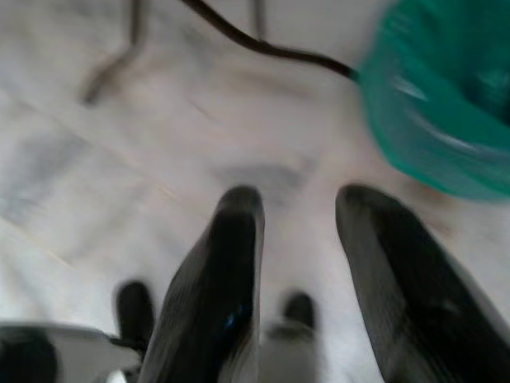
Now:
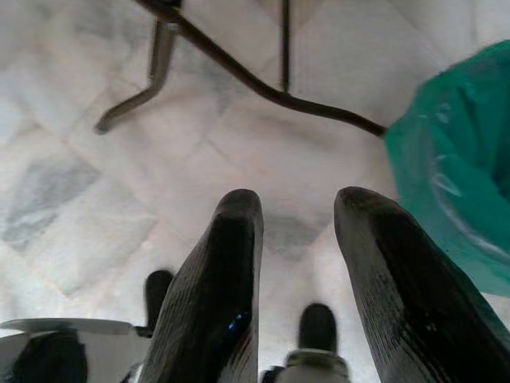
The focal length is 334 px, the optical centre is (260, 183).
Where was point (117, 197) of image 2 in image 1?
[110, 165]
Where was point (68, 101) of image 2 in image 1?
[53, 81]
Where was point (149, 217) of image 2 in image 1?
[142, 181]
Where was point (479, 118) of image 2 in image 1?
[439, 31]
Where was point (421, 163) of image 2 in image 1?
[388, 76]
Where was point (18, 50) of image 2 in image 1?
[0, 37]
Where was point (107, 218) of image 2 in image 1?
[102, 186]
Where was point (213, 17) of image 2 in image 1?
out of view
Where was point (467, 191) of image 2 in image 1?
[431, 94]
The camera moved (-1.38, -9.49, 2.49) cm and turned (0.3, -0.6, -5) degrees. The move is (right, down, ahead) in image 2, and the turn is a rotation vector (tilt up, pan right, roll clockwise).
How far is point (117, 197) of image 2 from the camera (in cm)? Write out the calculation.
In image 1: (110, 165)
Lens distortion: small
Without the rotation = (110, 165) rotated by (-0.3, 0.6, 5) degrees = (116, 154)
Disparity in y = 154 - 197 = -43 px
Pixels from centre = 154 - 183 = -29 px
Depth = (focal length · move down - pixels from centre · move ahead) / disparity = (334 · (-9.49) - (-29) · 2.49) / (-43) = (-3169.66 - (-72.21)) / (-43) = -3097.45 / (-43) = 72.0 cm
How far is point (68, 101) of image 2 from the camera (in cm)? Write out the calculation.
In image 1: (53, 81)
Lens distortion: small
Without the rotation = (53, 81) rotated by (-0.3, 0.6, 5) degrees = (68, 66)
Disparity in y = 66 - 101 = -35 px
Pixels from centre = 66 - 183 = -117 px
Depth = (focal length · move down - pixels from centre · move ahead) / disparity = (334 · (-9.49) - (-117) · 2.49) / (-35) = (-3169.66 - (-291.33)) / (-35) = -2878.33 / (-35) = 82.2 cm
